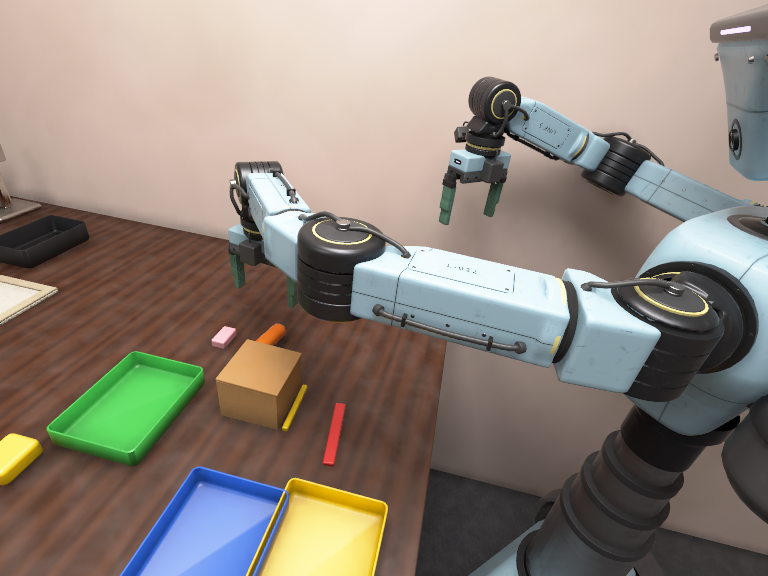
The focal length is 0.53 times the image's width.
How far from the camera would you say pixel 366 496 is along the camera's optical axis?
597 mm

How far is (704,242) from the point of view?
1.474 feet

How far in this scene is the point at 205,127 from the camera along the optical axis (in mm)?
1044

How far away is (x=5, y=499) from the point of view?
0.541 m

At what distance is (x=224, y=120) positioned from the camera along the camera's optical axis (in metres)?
1.024

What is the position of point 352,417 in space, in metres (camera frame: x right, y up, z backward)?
(-0.054, -0.222, -0.713)

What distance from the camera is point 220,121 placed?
1028 millimetres

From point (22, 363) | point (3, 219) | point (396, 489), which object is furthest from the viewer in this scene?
point (3, 219)

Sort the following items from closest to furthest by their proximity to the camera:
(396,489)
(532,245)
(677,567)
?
(396,489)
(532,245)
(677,567)

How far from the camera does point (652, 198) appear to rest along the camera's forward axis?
755 mm

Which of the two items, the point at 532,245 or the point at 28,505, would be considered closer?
the point at 28,505

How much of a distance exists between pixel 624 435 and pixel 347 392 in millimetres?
467

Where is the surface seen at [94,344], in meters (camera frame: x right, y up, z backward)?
(-0.551, -0.107, -0.793)

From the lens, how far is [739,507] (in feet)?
4.297

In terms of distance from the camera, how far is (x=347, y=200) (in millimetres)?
1063

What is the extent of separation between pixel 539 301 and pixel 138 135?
113.6 cm

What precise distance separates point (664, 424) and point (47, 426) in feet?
2.861

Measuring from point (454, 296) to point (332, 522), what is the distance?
37.1 centimetres

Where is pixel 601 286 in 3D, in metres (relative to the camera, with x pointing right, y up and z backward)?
(0.203, 0.001, -0.389)

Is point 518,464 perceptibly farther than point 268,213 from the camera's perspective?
Yes

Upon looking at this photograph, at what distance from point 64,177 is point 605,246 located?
1.487 meters

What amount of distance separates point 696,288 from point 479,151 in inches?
16.89

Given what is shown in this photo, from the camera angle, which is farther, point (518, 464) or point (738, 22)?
point (518, 464)
